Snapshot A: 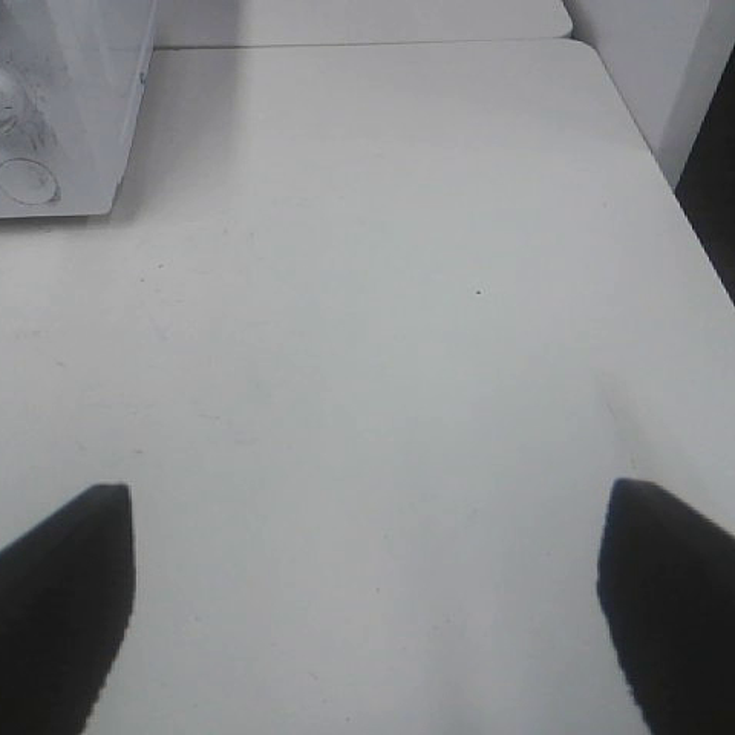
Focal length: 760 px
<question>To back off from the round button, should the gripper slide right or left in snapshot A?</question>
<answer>right</answer>
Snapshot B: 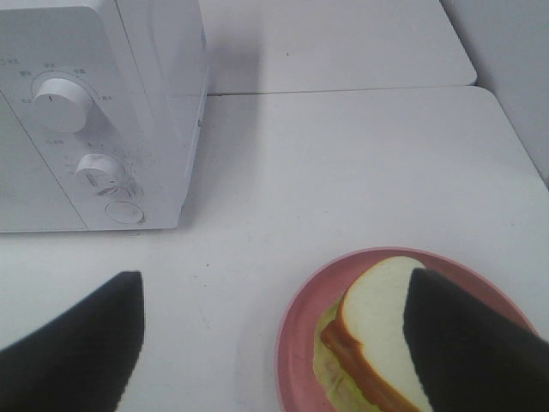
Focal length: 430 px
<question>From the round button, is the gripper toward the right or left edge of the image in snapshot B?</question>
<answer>right</answer>
